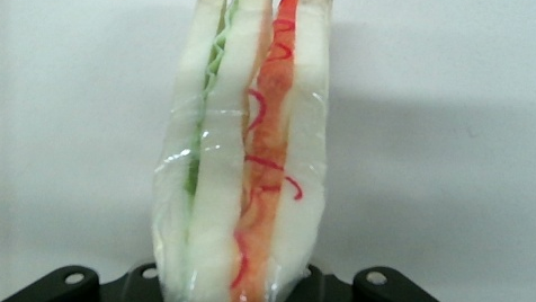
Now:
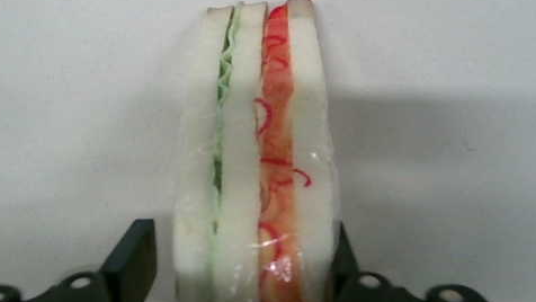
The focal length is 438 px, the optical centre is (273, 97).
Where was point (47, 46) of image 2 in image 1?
[125, 27]
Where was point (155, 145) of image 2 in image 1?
hidden
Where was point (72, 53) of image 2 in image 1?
[146, 34]
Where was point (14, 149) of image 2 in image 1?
[90, 112]
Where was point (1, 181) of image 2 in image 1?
[77, 139]
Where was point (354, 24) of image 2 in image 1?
[383, 25]
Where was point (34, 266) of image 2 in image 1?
[99, 212]
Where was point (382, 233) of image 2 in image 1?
[393, 202]
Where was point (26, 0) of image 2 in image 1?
out of view
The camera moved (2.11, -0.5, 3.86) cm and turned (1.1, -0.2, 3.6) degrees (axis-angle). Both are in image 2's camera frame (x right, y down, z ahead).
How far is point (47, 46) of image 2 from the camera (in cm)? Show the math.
Match in image 1: (125, 27)
Lens distortion: small
With the camera's turn undone = (125, 27) rotated by (-1.1, 0.2, -3.6) degrees = (123, 45)
Disparity in x = 123 − 47 = 76 px
Pixels from centre = 123 − 273 = -150 px
Depth = (focal length × move right − pixels from centre × move ahead) ÷ disparity = (438 × 2.11 − (-150) × 3.86) ÷ 76 = (924.18 − (-579)) ÷ 76 = 1503.18 ÷ 76 = 19.8 cm
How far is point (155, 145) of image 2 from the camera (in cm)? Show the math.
Match in image 1: hidden, so can't triangulate
Estimated depth ≈ 20.3 cm
